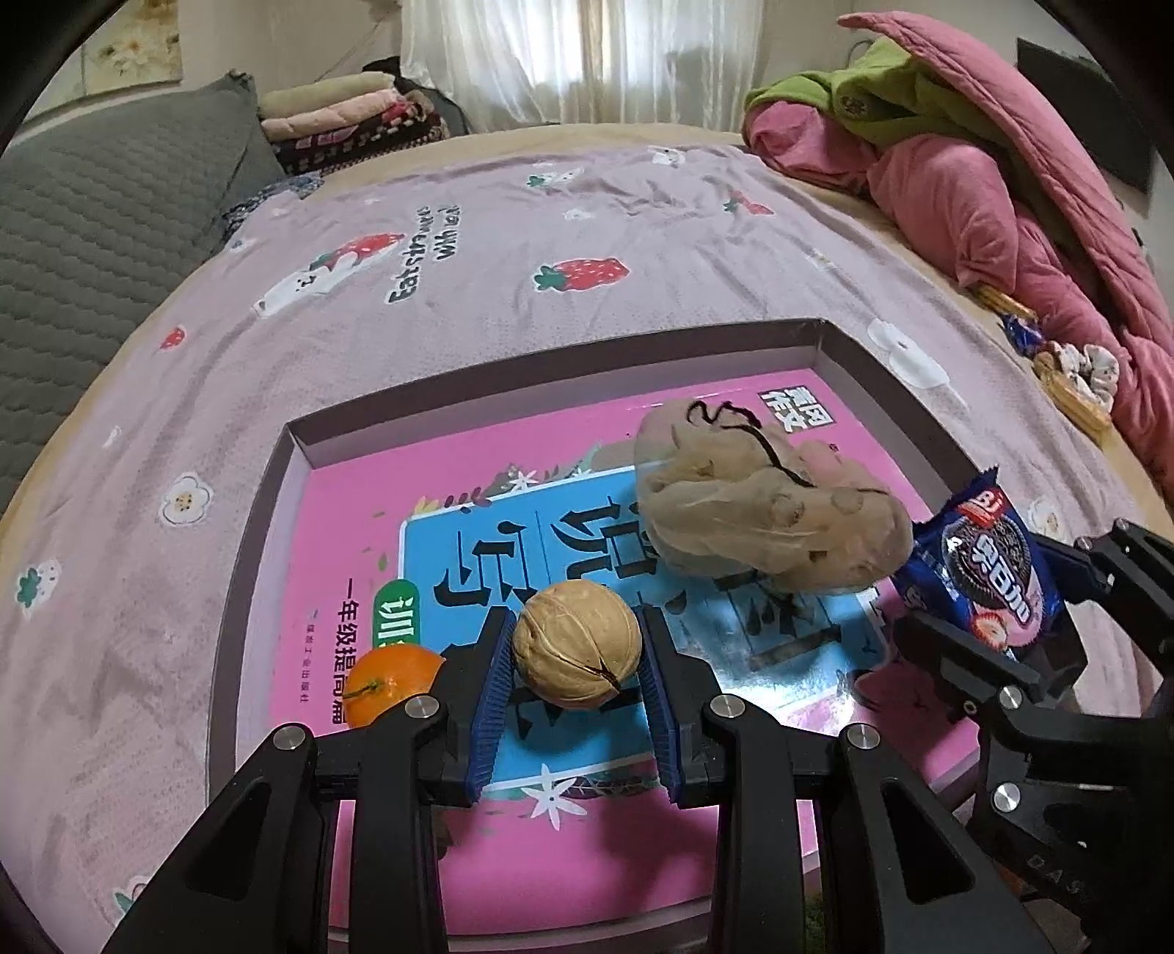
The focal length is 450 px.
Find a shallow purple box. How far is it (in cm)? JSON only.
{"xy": [294, 448], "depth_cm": 20.1}
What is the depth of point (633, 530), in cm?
17.2
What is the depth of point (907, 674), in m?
0.120
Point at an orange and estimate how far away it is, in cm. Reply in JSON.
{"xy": [389, 683], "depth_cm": 11.2}
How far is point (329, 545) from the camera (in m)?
0.180
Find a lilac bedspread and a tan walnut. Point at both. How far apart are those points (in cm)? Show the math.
Lilac bedspread: at (514, 243), depth ≈ 36.5 cm
Tan walnut: at (577, 643), depth ≈ 10.1 cm
Difference across the image ≈ 27.7 cm
Depth difference = 36.5 - 10.1 = 26.4 cm
Distance = √(difference across the image² + depth difference²) = √(27.7² + 26.4²) = 38.3 cm
